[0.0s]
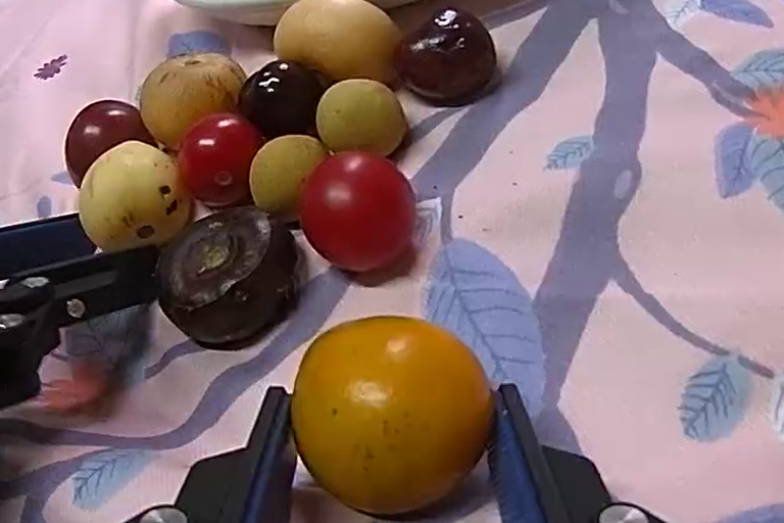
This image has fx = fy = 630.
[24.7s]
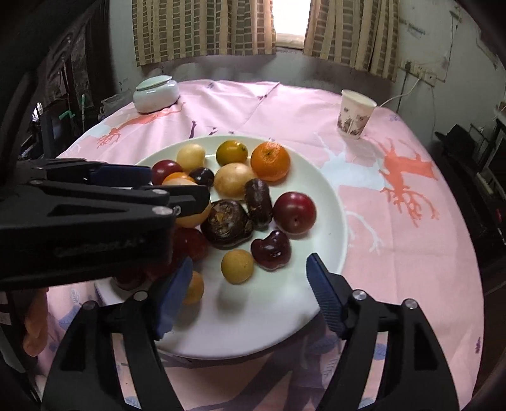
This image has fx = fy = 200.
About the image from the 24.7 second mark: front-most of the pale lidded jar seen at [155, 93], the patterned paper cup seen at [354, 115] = patterned paper cup
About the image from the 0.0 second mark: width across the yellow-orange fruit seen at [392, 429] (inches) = 1.4
